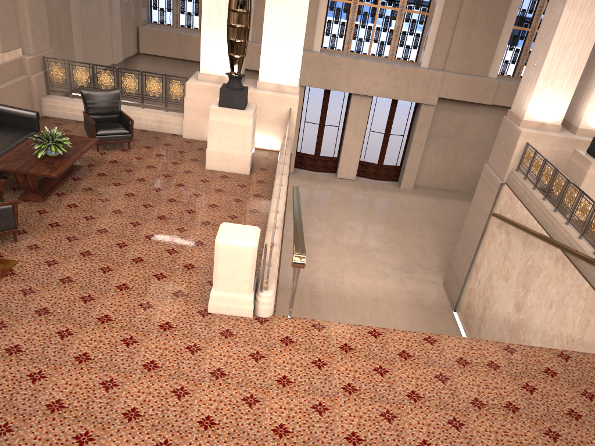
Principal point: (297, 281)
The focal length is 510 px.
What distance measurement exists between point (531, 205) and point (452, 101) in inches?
337

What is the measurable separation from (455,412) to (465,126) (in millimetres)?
13851

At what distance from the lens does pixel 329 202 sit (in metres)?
15.0

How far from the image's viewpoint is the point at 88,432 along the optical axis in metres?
3.68

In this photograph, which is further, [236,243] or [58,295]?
[58,295]

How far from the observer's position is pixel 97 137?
26.1ft

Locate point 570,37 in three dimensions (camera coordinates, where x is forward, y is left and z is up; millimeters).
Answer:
(8421, -4497, 4021)

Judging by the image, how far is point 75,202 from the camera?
21.6 feet

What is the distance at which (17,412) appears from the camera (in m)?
3.74

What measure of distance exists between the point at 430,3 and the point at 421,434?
46.8ft

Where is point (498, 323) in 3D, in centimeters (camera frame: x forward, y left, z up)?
(900, -354, -73)

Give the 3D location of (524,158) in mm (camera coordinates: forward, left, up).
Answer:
(9257, -4103, 2224)

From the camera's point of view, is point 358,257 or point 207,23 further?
point 358,257

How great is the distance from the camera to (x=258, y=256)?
606 centimetres

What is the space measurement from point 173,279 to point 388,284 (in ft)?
23.3

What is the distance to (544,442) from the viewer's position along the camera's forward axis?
4194mm

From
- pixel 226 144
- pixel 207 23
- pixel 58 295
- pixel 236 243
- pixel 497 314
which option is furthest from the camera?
pixel 497 314

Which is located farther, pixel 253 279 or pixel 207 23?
pixel 207 23

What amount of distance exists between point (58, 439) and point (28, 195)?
4003 millimetres

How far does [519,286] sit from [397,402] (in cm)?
502

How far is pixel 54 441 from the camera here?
358cm

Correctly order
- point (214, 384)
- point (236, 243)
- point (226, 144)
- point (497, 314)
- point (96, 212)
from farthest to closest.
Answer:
1. point (497, 314)
2. point (226, 144)
3. point (96, 212)
4. point (236, 243)
5. point (214, 384)

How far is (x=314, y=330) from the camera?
5.03 metres
